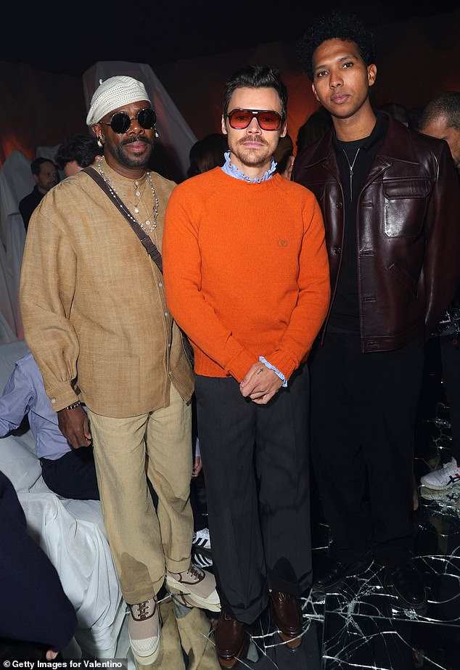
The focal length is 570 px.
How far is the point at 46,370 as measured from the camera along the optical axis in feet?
6.25

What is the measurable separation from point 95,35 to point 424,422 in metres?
5.35

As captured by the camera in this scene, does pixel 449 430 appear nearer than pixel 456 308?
No

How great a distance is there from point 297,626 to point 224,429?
2.68 feet

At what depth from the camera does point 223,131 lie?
183 centimetres

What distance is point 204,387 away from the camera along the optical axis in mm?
1914

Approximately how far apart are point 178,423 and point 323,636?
0.95 meters

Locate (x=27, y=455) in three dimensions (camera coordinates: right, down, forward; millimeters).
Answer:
(-896, 532, 2506)

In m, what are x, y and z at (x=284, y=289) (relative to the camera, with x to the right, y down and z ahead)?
(0.18, -0.15, 1.87)

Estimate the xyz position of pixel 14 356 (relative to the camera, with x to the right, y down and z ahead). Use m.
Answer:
(-1.11, 0.11, 2.92)

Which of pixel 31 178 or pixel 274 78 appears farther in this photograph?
pixel 31 178

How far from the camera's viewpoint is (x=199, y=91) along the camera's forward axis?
25.3 feet

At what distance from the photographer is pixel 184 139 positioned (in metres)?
3.77

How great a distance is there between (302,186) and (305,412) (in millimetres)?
784

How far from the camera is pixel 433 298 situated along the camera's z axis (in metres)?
2.13

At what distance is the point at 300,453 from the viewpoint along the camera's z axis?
2.01 m

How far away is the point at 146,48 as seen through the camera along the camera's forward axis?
695 centimetres

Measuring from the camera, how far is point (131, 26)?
6.24m

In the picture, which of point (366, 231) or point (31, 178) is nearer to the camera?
point (366, 231)

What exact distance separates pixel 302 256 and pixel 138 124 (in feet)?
2.39

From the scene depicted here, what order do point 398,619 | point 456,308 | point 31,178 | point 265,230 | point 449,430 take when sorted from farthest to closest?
1. point 31,178
2. point 449,430
3. point 456,308
4. point 398,619
5. point 265,230

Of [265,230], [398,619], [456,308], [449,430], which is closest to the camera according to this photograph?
[265,230]

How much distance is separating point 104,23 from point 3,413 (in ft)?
16.9
